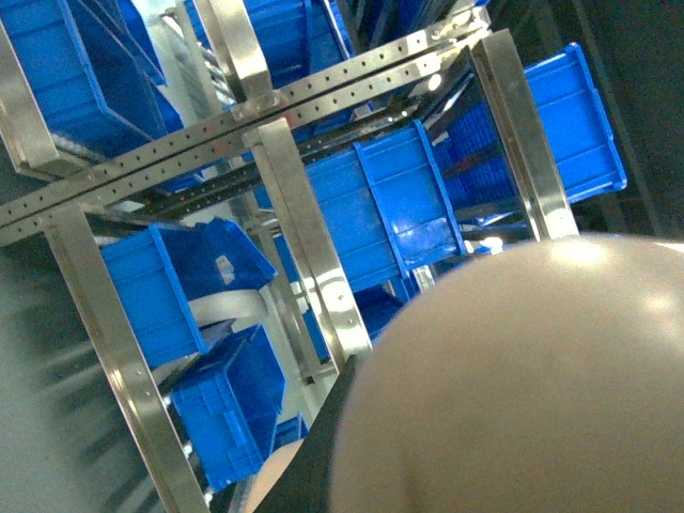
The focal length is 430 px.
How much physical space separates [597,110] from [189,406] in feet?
4.13

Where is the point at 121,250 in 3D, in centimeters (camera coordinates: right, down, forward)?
(-56.6, -5.4, 104.2)

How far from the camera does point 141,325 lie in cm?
106.4

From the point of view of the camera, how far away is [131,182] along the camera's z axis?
1122 mm

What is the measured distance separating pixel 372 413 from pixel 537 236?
1040 millimetres

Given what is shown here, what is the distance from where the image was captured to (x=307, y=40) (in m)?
1.12

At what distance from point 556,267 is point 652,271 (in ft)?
0.04

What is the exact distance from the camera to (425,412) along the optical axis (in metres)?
0.06

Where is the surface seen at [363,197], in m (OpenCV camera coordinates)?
(0.027, -0.182, 1.038)

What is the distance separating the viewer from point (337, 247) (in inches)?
41.47

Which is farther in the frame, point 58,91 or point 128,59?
point 128,59

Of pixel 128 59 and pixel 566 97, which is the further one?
pixel 128 59

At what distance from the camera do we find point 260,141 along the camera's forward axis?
3.314 feet

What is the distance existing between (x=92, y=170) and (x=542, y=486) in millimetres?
1303

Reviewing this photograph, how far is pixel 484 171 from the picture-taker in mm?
1285

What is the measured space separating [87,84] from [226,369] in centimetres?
79.4

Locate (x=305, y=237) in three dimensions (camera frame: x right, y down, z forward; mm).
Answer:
(-111, -81, 1003)

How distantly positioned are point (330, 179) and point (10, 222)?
0.88 meters

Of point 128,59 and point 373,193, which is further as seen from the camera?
point 128,59

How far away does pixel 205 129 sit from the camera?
3.572ft

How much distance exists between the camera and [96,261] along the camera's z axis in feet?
3.37
